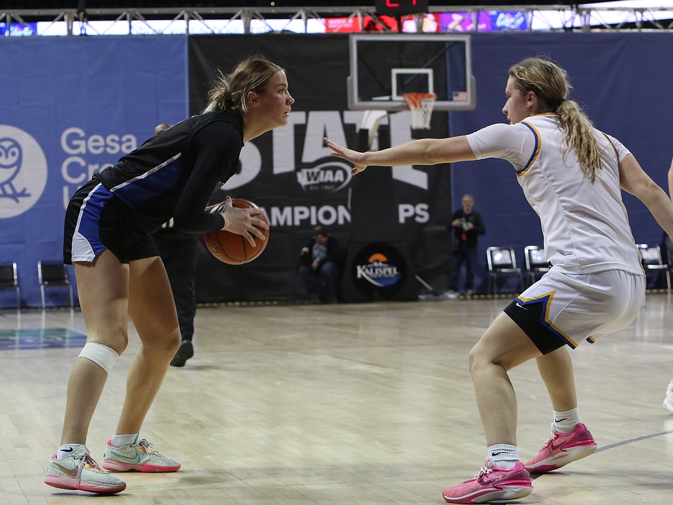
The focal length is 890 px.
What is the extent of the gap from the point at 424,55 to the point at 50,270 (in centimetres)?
709

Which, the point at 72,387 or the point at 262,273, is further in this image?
the point at 262,273

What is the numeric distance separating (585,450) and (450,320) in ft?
25.9

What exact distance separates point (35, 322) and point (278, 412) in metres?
8.03

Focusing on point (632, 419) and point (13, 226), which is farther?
point (13, 226)

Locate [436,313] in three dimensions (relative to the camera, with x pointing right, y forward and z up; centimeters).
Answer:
(142, 1265, -87)

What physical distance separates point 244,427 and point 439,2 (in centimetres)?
1286

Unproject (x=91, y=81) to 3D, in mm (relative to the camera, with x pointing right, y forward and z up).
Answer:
(-4179, 15155, 2909)

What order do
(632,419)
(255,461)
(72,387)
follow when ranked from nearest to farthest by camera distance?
1. (72,387)
2. (255,461)
3. (632,419)

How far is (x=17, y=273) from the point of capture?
14811mm

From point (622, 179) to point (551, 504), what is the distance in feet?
4.16

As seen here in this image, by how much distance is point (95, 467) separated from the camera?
136 inches

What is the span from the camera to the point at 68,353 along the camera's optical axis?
856 cm

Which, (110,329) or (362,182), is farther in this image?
(362,182)

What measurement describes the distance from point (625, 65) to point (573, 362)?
10696 mm

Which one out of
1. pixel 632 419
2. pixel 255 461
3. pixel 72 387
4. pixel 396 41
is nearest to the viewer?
pixel 72 387

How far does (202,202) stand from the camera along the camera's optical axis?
330 centimetres

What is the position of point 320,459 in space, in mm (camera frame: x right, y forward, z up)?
(-72, 4046, -938)

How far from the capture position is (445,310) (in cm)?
1322

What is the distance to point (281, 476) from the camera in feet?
12.2

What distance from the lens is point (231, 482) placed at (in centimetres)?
364

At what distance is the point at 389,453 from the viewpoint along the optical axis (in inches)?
163

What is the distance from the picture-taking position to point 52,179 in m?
15.0
